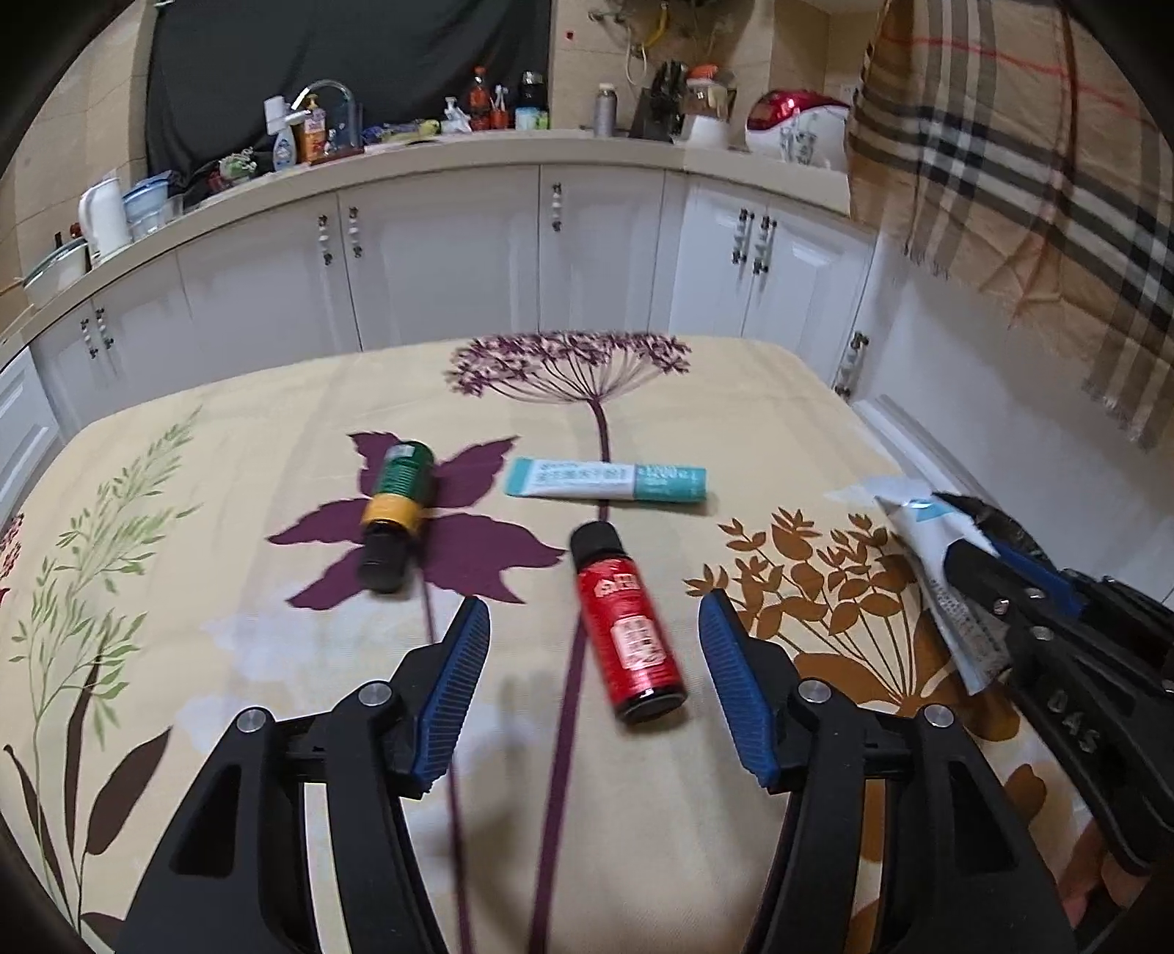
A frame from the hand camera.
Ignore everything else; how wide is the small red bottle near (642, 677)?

2.3 centimeters

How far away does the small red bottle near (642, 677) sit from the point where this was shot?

12.0 centimeters

